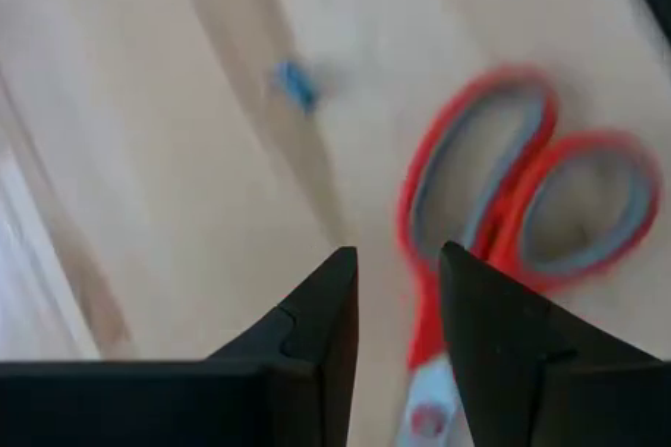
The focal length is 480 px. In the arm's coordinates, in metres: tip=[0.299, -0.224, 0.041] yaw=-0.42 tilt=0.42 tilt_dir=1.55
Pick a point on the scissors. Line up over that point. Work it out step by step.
Scissors: pixel (536, 160)
Spot straight below the gripper: (418, 251)
Error right in the picture ≈ 0.038 m
Error up in the picture ≈ 0.029 m
Picture right, in the arm's axes = (cos(yaw), sin(yaw)) = (cos(-0.42), sin(-0.42)) = (0.913, -0.408)
Picture up, in the arm's axes = (-sin(yaw), cos(yaw)) = (0.408, 0.913)
Move = error right * picture right + error up * picture up = 0.038 * (0.913, -0.408) + 0.029 * (0.408, 0.913) = (0.047, 0.011) m
Target = tip + move = (0.299, -0.224) + (0.047, 0.011) = (0.346, -0.213) m
Distance to move = sqrt(0.047^2 + 0.011^2) = 0.048 m
Lined up before moving (within 0.02 m)? 0.048 >= 0.02, so no
